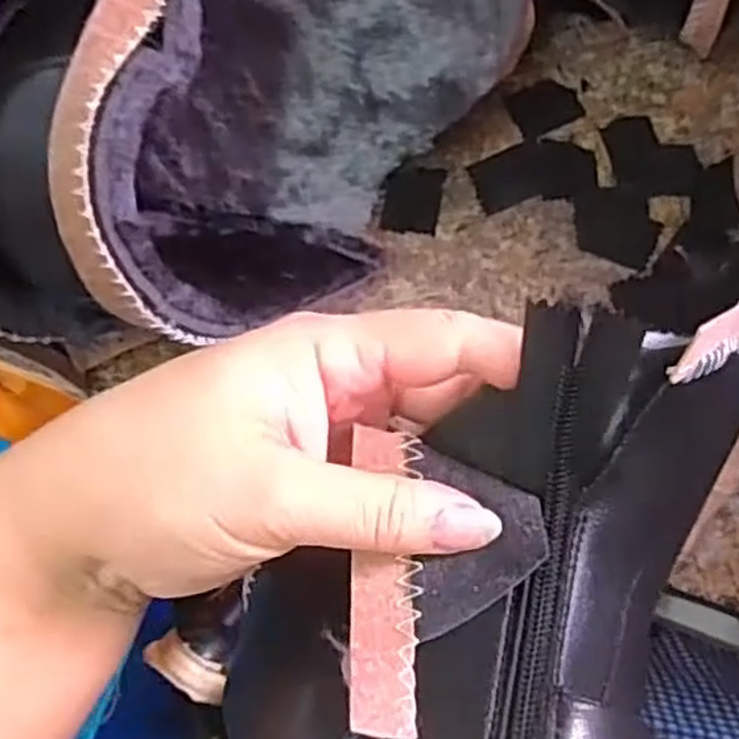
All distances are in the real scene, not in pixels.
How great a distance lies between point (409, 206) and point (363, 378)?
237 millimetres

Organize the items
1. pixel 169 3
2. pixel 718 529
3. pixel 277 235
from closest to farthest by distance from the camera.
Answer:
pixel 169 3
pixel 718 529
pixel 277 235

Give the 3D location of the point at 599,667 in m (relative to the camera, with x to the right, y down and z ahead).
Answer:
(0.061, 0.078, 0.202)

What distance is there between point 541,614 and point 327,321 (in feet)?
0.300

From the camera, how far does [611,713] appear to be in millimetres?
200

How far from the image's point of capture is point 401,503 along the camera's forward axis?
0.643 feet

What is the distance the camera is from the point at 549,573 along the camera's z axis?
0.658 feet

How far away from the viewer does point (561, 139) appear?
0.429 m

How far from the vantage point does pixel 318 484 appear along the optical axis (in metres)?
0.193

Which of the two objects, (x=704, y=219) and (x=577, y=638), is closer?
(x=577, y=638)

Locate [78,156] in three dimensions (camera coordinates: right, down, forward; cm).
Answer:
(-8.5, -6.3, 27.3)

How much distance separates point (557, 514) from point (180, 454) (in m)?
0.094

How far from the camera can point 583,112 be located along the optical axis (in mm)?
433

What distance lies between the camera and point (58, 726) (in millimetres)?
236

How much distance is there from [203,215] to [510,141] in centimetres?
16.0

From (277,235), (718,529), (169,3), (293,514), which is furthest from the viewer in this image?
(277,235)

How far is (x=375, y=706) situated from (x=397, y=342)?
0.088 m

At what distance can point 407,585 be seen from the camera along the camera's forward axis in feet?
0.675

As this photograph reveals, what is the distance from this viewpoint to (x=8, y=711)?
0.222 metres

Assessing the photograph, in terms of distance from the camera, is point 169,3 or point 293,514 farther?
point 169,3

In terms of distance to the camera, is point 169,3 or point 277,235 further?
point 277,235

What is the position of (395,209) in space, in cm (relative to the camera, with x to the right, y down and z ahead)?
(1.6, -8.0, 43.1)

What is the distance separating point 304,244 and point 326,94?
6.6 cm
